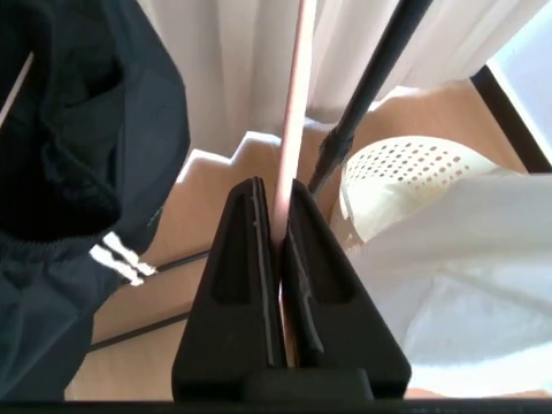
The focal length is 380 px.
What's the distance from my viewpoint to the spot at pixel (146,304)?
approximately 1.187 m
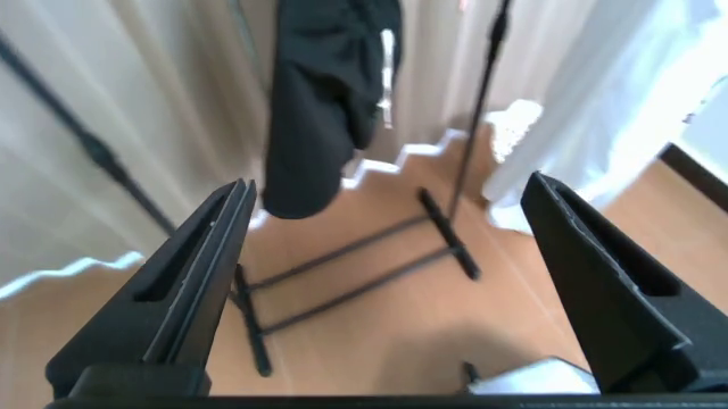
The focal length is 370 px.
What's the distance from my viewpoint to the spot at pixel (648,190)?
approximately 1.466 m
